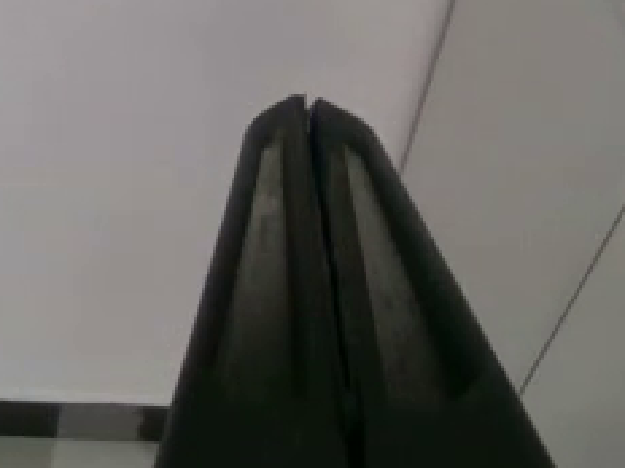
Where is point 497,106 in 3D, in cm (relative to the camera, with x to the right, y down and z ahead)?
(12.0, -8.5, 58.4)

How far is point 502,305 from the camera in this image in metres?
0.567

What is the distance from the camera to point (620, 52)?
426 millimetres

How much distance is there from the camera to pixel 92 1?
0.643 meters

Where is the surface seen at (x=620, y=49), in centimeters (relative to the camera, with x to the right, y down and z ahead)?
(14.6, -8.9, 42.6)

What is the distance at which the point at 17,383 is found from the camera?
954mm

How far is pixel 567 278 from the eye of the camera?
1.588 feet

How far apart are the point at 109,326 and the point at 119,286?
6.3 centimetres

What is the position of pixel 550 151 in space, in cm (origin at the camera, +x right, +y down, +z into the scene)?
(13.2, -4.7, 50.2)

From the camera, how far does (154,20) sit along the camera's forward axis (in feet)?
2.172

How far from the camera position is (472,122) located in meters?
0.622

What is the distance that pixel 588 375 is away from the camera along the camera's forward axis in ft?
1.774

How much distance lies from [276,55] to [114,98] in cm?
13.8

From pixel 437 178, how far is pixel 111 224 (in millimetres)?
303

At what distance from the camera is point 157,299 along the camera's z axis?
884 millimetres
